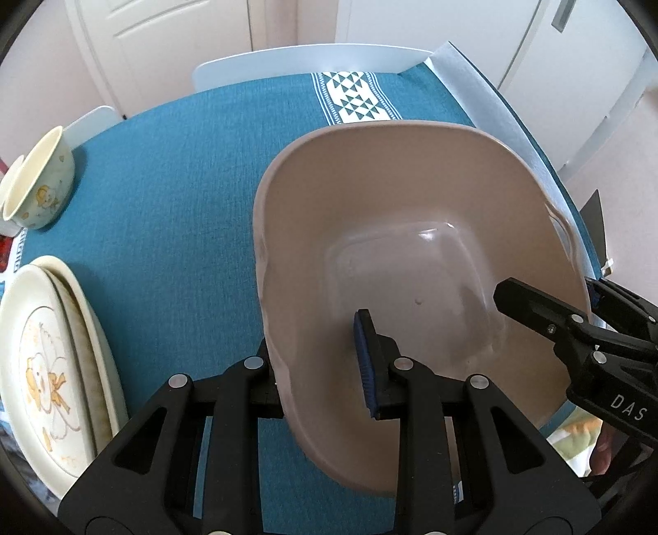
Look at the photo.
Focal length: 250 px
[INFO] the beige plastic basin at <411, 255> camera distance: 153 mm.
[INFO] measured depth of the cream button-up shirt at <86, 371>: Not in frame.
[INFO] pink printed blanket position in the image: Not visible.
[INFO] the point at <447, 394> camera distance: 63 mm.
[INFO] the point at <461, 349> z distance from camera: 132 mm.
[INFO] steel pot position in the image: Not in this picture.
